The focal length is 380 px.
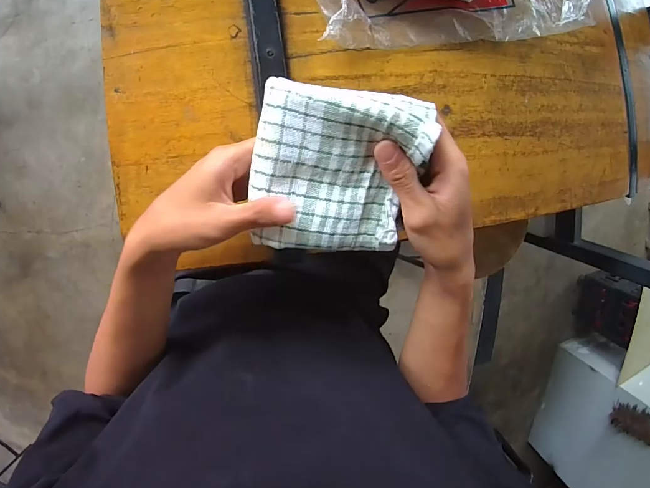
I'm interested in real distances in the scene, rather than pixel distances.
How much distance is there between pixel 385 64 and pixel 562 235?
80.8 cm

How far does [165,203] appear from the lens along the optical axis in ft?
0.85

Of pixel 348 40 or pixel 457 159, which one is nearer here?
pixel 457 159

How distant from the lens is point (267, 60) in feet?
1.04

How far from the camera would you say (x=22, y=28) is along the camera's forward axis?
814 millimetres

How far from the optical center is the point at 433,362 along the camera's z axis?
368 millimetres

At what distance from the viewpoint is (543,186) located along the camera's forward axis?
42.6cm

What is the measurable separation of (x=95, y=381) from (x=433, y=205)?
1.188 feet

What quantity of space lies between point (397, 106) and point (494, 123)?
229 millimetres

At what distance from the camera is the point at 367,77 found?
1.144ft

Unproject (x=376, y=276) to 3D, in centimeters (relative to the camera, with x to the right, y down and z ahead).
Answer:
(8.5, 5.4, 62.4)

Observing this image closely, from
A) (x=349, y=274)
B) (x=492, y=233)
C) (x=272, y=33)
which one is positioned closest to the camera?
(x=272, y=33)

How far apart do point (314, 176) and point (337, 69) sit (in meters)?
0.15

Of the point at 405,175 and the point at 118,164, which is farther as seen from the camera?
the point at 118,164

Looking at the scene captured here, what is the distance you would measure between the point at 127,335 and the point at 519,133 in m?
0.47

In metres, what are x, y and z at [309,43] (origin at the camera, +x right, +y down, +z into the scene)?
(-0.008, -0.191, 0.331)

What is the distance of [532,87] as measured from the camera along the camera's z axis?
0.39 m

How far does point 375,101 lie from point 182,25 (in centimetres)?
21.7

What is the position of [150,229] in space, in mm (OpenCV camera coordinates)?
(-125, -9, 256)

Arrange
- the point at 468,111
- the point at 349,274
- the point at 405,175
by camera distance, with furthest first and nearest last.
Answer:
the point at 349,274 > the point at 468,111 > the point at 405,175

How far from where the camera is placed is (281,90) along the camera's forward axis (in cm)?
22.8

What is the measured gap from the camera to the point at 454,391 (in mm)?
389
